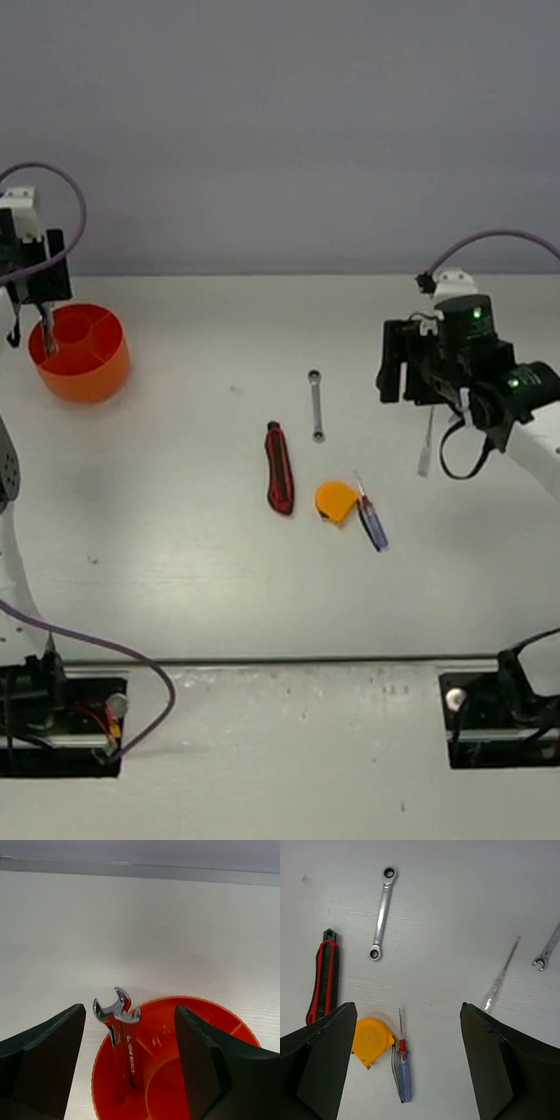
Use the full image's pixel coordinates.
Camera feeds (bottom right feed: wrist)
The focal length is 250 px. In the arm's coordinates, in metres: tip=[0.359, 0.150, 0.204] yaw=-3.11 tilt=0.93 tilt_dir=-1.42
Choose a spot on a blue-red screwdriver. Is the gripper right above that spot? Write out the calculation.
Blue-red screwdriver: pixel (404, 1067)
Spot straight below the gripper: (432, 997)
Gap right in the image ≈ -0.038 m
Gap up in the image ≈ -0.094 m
Image right, in the arm's axes = (cos(yaw), sin(yaw)) = (cos(-3.11), sin(-3.11)) = (-1.000, -0.032)
Image up, in the arm's axes = (-sin(yaw), cos(yaw)) = (0.032, -1.000)
Move = gap right × image right + gap up × image up = -0.038 × (-1.000, -0.032) + (-0.094) × (0.032, -1.000) = (0.035, 0.095) m
Goal = tip + move = (0.359, 0.150) + (0.035, 0.095) = (0.394, 0.245) m
Distance to move = √(0.035² + 0.095²) = 0.101 m
Lined up (within 0.02 m)? 0.101 ≥ 0.02, so no
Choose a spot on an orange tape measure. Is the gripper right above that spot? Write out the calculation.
Orange tape measure: pixel (372, 1040)
Spot straight below the gripper: (432, 997)
Gap right in the image ≈ -0.080 m
Gap up in the image ≈ -0.058 m
Image right, in the arm's axes = (cos(yaw), sin(yaw)) = (cos(-3.11), sin(-3.11)) = (-1.000, -0.032)
Image up, in the arm's axes = (-sin(yaw), cos(yaw)) = (0.032, -1.000)
Move = gap right × image right + gap up × image up = -0.080 × (-1.000, -0.032) + (-0.058) × (0.032, -1.000) = (0.078, 0.061) m
Goal = tip + move = (0.359, 0.150) + (0.078, 0.061) = (0.437, 0.211) m
Distance to move = √(0.078² + 0.061²) = 0.099 m
Lined up (within 0.02 m)? 0.099 ≥ 0.02, so no
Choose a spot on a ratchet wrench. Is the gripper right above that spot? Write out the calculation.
Ratchet wrench: pixel (382, 912)
Spot straight below the gripper: (432, 997)
Gap right in the image ≈ -0.070 m
Gap up in the image ≈ 0.121 m
Image right, in the arm's axes = (cos(yaw), sin(yaw)) = (cos(-3.11), sin(-3.11)) = (-1.000, -0.032)
Image up, in the arm's axes = (-sin(yaw), cos(yaw)) = (0.032, -1.000)
Move = gap right × image right + gap up × image up = -0.070 × (-1.000, -0.032) + 0.121 × (0.032, -1.000) = (0.074, -0.119) m
Goal = tip + move = (0.359, 0.150) + (0.074, -0.119) = (0.433, 0.031) m
Distance to move = √(0.074² + (-0.119)²) = 0.140 m
Lined up (within 0.02 m)? 0.140 ≥ 0.02, so no
